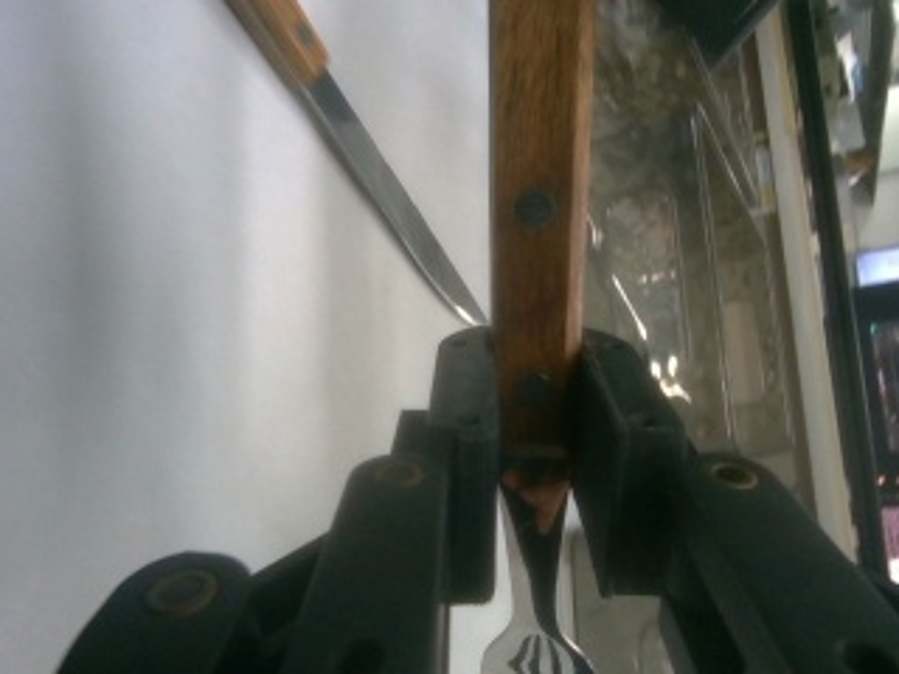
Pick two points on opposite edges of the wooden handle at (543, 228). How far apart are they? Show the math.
True size ≈ 1.2 cm
Endpoints: (493, 228), (582, 228)
Size in pixels = 582 − 493 = 89 px
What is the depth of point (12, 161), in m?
0.103
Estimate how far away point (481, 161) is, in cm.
25.2
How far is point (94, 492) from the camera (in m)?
0.107
